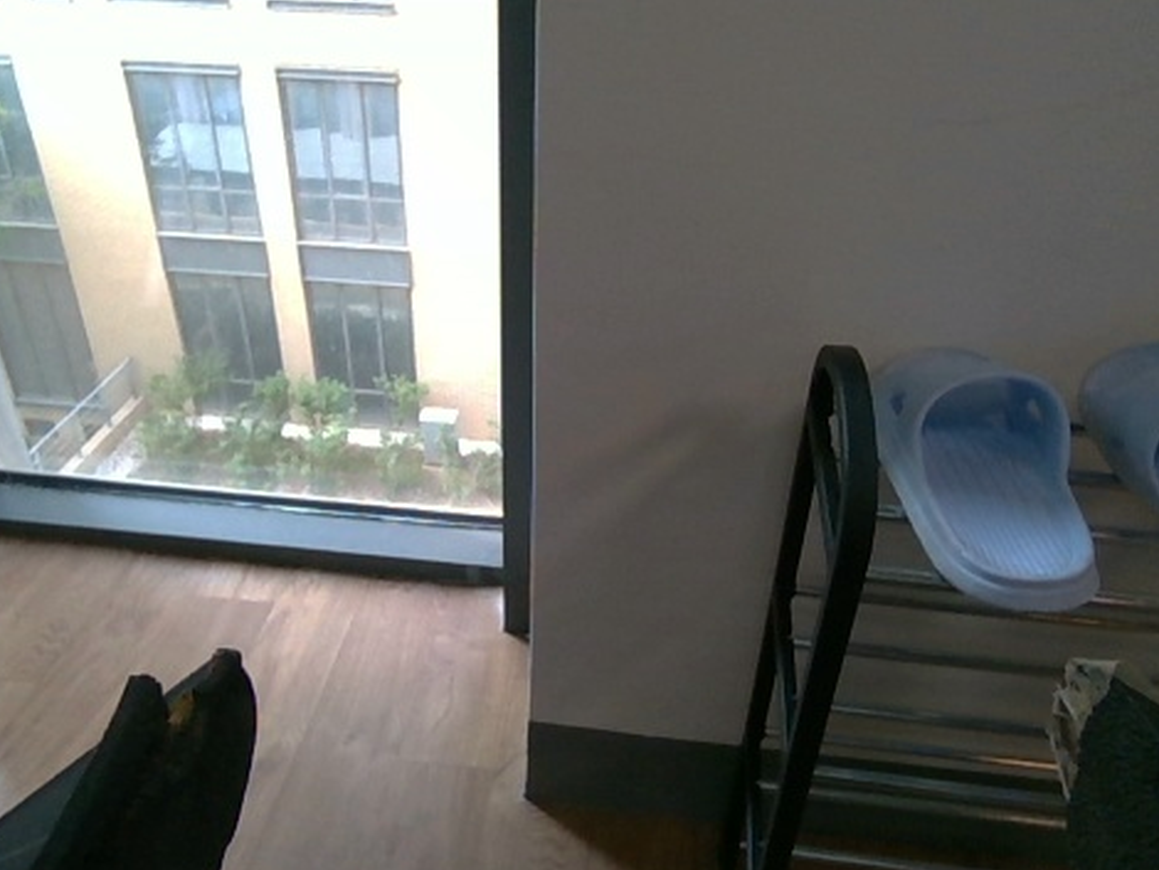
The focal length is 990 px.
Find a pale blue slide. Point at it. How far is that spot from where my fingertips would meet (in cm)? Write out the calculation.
Where the fingertips would meet: at (640, 686), depth ≈ 10.2 cm
Pale blue slide: at (970, 430), depth ≈ 52.2 cm
Ahead = object depth − fingertip depth = 52.2 − 10.2 = 42.0 cm
Right of the fingertips ≈ 21.2 cm
Down from the fingertips ≈ -4.7 cm
Straight-line distance = √(ahead² + right² + down²) = √(42.0² + 21.2² + (-4.7)²) = 47.3 cm
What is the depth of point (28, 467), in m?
1.25
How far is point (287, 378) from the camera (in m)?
1.12
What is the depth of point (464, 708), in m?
1.01
